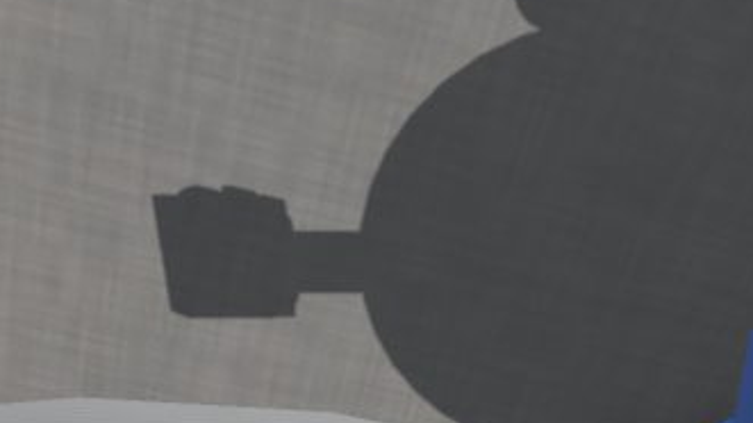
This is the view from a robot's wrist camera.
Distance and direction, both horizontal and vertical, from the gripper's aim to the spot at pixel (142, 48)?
1.7 inches to the left, 1.3 inches up
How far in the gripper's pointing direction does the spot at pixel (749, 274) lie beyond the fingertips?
2.6 inches
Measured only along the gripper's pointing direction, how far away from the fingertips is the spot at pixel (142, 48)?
2.8 inches
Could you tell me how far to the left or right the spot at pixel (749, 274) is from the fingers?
3.1 inches to the right
